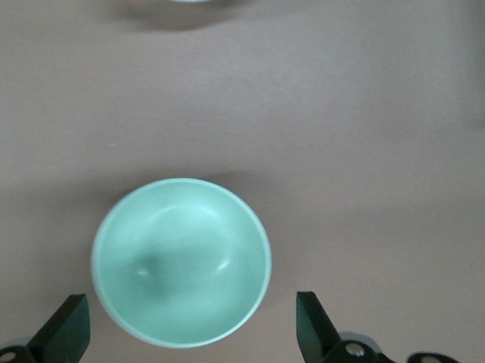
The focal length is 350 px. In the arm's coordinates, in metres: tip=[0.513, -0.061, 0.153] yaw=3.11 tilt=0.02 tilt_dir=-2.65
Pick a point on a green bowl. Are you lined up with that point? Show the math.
Green bowl: at (180, 263)
Going straight down, the gripper lands at: (198, 224)
Gap right in the picture ≈ -0.017 m
Gap up in the picture ≈ -0.035 m
Picture right, in the arm's axes = (cos(yaw), sin(yaw)) = (cos(3.11), sin(3.11)) = (-1.000, 0.032)
Picture up, in the arm's axes = (-sin(yaw), cos(yaw)) = (-0.032, -1.000)
Move = gap right · picture right + gap up · picture up = -0.017 · (-1.000, 0.032) + (-0.035) · (-0.032, -1.000) = (0.018, 0.034) m
Goal = tip + move = (0.513, -0.061) + (0.018, 0.034) = (0.531, -0.027) m
Distance to move = √(0.018² + 0.034²) = 0.038 m
Lined up (within 0.02 m)? 0.038 ≥ 0.02, so no
